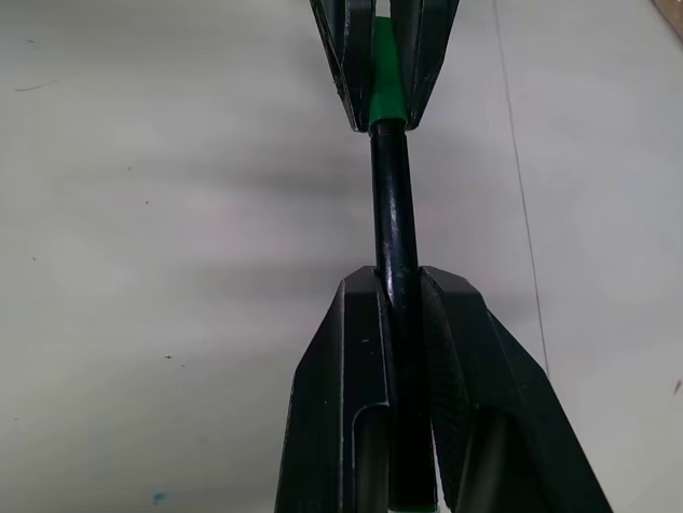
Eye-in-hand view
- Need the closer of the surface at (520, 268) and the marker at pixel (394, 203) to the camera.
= marker at pixel (394, 203)
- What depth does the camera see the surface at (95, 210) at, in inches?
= 6.4
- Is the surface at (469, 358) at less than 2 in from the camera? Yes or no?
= No
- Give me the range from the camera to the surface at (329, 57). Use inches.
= 4.2
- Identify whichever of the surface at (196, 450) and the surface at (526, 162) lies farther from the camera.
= surface at (526, 162)
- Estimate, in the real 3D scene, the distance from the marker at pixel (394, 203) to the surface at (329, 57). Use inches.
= 1.6
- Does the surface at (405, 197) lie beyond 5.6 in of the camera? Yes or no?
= No
